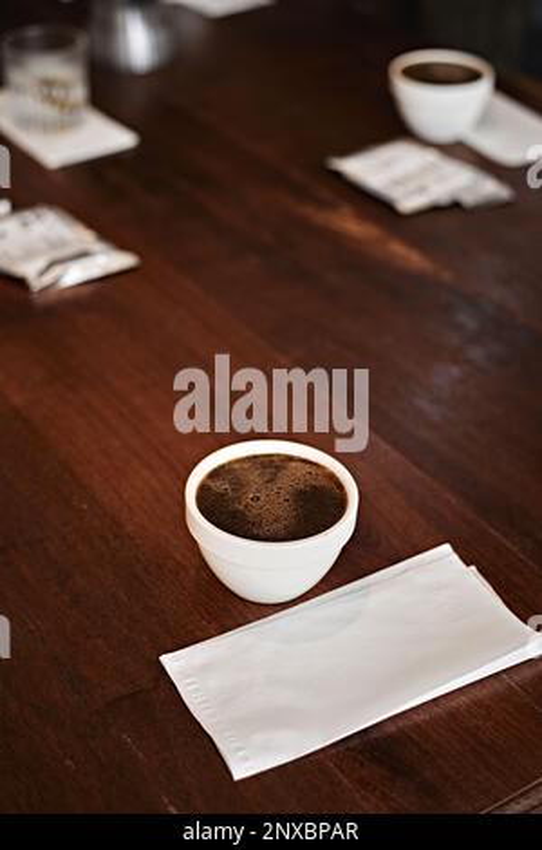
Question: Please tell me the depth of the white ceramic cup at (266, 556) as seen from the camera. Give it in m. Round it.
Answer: About 1.07 metres.

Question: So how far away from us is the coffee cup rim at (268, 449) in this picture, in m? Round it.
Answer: About 1.15 metres.

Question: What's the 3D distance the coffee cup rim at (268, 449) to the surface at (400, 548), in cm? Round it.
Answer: About 10 centimetres.

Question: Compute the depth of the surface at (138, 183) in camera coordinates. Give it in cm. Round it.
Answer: About 161 centimetres.

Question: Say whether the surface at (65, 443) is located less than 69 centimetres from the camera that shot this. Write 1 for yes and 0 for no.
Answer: 0

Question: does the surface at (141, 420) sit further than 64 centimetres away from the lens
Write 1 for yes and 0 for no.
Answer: 1

